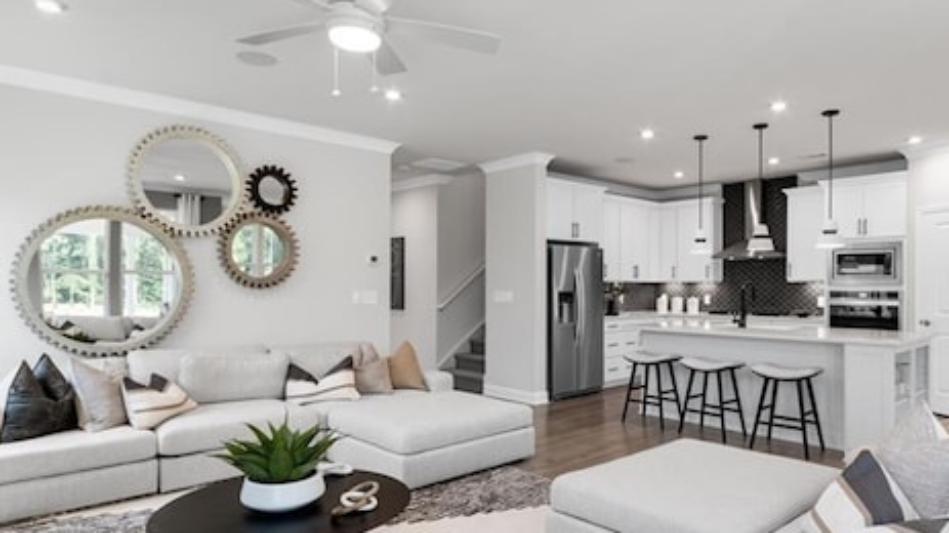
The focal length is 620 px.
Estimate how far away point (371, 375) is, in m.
4.738
